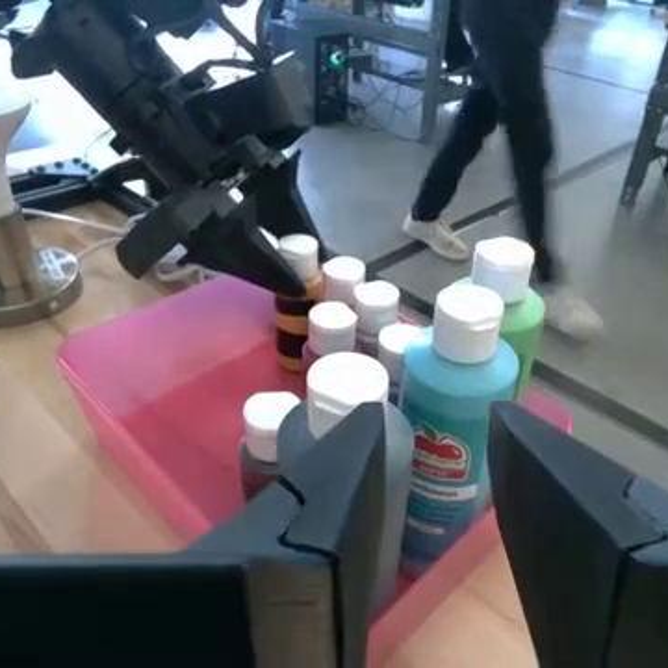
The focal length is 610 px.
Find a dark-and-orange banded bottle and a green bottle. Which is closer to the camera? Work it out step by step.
Dark-and-orange banded bottle: pixel (297, 249), depth ≈ 40.7 cm
Green bottle: pixel (503, 256), depth ≈ 27.6 cm
Depths: 27.6 < 40.7
Closer: green bottle
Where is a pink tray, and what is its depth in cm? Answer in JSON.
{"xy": [166, 368], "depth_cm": 40.9}
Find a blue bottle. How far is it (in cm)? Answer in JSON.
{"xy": [459, 360], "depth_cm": 24.6}
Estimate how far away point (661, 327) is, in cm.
207.5
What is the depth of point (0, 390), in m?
0.412
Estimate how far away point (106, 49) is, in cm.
33.4
